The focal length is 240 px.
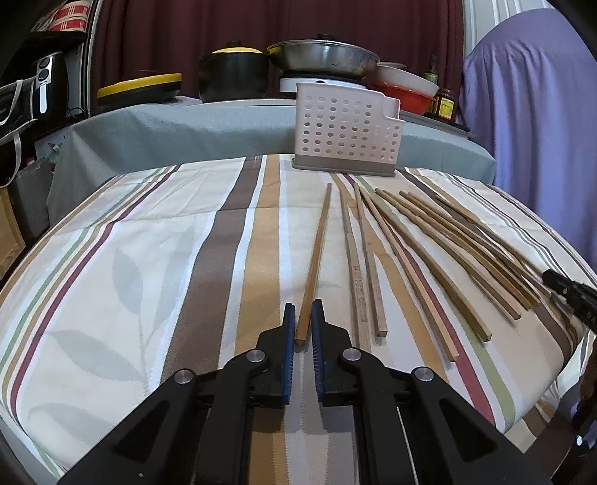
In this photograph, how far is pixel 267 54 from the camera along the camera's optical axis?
1.677ft

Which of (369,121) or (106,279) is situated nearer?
(106,279)

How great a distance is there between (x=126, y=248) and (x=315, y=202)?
0.671 feet

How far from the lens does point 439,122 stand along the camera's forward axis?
556 millimetres

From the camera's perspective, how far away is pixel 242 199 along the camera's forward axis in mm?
262

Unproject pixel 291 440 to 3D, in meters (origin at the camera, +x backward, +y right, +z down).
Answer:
(-0.073, -0.004, 0.084)

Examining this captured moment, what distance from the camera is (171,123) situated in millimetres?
433

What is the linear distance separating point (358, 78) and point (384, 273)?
1.937ft

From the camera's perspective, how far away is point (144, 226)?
7.92 inches

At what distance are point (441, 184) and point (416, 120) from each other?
30.0cm

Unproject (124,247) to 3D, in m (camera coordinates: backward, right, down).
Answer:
(-0.172, -0.161, 0.003)

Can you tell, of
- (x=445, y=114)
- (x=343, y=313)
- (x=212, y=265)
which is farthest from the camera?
(x=445, y=114)

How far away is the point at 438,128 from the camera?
0.565 meters

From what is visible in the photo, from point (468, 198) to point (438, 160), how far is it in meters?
0.235

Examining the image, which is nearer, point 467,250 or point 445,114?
point 467,250

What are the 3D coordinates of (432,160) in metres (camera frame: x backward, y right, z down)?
(-0.528, 0.357, -0.224)

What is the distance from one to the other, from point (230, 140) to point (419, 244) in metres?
0.436

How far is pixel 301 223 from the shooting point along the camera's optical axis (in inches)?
8.66

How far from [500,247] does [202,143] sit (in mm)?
577

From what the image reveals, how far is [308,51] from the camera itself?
43.1 centimetres

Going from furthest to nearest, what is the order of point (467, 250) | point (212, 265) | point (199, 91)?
point (199, 91) → point (467, 250) → point (212, 265)

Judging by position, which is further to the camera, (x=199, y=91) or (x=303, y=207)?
(x=199, y=91)

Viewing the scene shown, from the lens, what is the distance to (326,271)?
0.165 metres
